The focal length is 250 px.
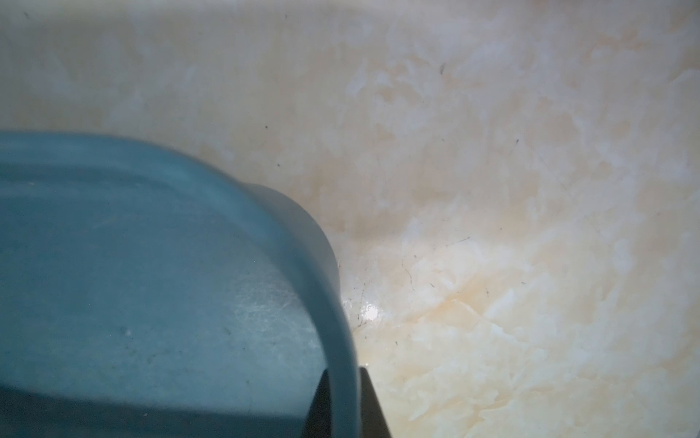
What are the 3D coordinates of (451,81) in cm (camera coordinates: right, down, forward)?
(5.6, -7.5, 13.1)

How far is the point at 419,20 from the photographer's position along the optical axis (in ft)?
0.40

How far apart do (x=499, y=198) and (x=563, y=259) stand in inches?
2.58

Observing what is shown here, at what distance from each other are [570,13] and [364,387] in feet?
0.64

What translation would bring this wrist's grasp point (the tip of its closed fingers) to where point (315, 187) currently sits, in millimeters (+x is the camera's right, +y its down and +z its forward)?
(-18, -74, 42)

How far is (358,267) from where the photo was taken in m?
0.15

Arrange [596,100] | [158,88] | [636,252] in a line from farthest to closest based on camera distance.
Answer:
[636,252] → [596,100] → [158,88]

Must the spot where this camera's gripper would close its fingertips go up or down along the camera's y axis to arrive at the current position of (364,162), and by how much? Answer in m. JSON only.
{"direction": "up", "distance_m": 0.087}

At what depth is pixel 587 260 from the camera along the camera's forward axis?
167 millimetres

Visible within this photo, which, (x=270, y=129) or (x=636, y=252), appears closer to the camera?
(x=270, y=129)

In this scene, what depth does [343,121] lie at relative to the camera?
0.13 meters

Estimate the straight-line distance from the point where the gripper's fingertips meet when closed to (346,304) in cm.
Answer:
6.2

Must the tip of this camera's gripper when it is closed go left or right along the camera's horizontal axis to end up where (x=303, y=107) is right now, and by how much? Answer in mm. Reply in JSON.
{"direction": "left", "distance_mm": 22}

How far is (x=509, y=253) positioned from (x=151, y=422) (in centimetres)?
24.9

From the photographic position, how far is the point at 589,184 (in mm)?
153

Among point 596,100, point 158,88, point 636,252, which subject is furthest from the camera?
point 636,252

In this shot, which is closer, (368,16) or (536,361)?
(368,16)

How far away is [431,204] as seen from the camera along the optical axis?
0.480ft

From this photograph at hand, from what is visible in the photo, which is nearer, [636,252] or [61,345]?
[61,345]

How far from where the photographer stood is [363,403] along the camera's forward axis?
0.237 feet

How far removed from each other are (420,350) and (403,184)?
0.11m

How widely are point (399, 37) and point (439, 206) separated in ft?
0.28

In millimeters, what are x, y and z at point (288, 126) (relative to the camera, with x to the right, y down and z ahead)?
(-30, -52, 129)

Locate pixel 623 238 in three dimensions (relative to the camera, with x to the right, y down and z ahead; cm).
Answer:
(18.8, 0.3, 16.5)

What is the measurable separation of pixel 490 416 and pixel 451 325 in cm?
9.1

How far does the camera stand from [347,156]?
0.14m

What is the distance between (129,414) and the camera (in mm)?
151
